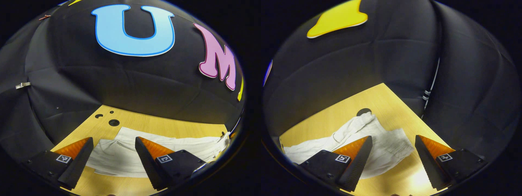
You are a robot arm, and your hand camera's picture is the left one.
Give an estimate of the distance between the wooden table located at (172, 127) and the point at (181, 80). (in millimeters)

Approximately 280 mm.

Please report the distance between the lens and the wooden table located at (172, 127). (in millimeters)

The depth is 409 mm.

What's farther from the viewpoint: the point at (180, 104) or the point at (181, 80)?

The more distant is the point at (180, 104).

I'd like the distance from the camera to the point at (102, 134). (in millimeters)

318 mm from the camera.

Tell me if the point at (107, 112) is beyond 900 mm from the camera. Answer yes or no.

no

